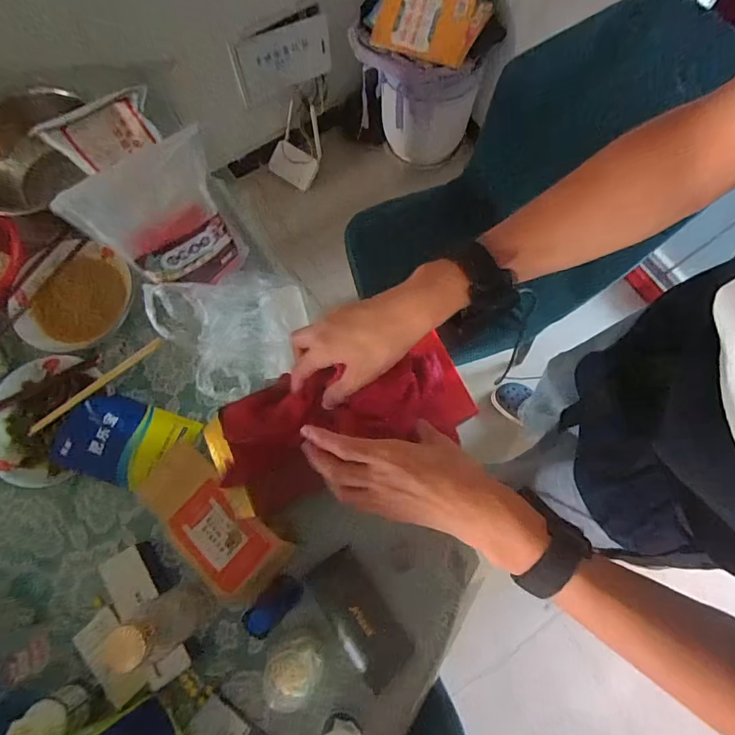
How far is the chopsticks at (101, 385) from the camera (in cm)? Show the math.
Endpoints: (28, 433), (162, 339)
True size ≈ 23.0 cm
Apparent size = sqrt((162 - 28)^2 + (433 - 339)^2) = 164 px
Focal length ≈ 420 px
Depth = focal length * true size / apparent size = 420 * 23.0 / 164 = 58.9 cm
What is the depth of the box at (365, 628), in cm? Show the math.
Endpoints: (320, 560), (396, 676)
True size ≈ 17.0 cm
Apparent size = sqrt((396 - 320)^2 + (676 - 560)^2) = 139 px
Depth = focal length * true size / apparent size = 420 * 17.0 / 139 = 51.4 cm
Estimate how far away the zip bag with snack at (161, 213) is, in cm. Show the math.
Endpoints: (50, 208), (200, 135)
True size ≈ 21.5 cm
Apparent size = sqrt((200 - 50)^2 + (208 - 135)^2) = 167 px
Depth = focal length * true size / apparent size = 420 * 21.5 / 167 = 54.1 cm
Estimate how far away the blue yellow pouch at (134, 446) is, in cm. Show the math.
Endpoints: (76, 407), (194, 442)
True size ≈ 16.5 cm
Apparent size = sqrt((194 - 76)^2 + (442 - 407)^2) = 123 px
Depth = focal length * true size / apparent size = 420 * 16.5 / 123 = 56.3 cm
